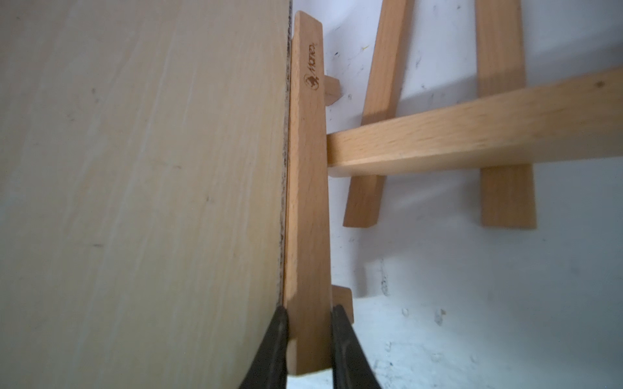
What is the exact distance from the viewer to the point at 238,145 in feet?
0.35

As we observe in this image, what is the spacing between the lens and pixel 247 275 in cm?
9.4

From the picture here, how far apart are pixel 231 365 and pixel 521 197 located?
14.8 centimetres

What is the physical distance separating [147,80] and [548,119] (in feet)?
0.51

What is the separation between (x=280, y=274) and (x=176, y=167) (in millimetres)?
62

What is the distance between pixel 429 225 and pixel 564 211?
0.186 ft

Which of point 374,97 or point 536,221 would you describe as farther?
point 374,97

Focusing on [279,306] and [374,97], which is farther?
[374,97]

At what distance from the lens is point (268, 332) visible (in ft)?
0.25

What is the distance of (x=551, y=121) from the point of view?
0.250 feet

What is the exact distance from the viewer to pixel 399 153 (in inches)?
4.06

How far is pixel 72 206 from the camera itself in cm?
7.4

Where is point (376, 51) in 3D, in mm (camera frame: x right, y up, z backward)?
(48, 93, -155)

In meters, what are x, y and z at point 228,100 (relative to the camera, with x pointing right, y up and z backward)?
(-0.041, 0.043, -0.109)

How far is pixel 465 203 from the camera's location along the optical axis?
12.3cm

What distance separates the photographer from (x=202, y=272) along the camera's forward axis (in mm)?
88

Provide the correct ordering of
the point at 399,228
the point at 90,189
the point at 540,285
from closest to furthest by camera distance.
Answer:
the point at 90,189, the point at 540,285, the point at 399,228
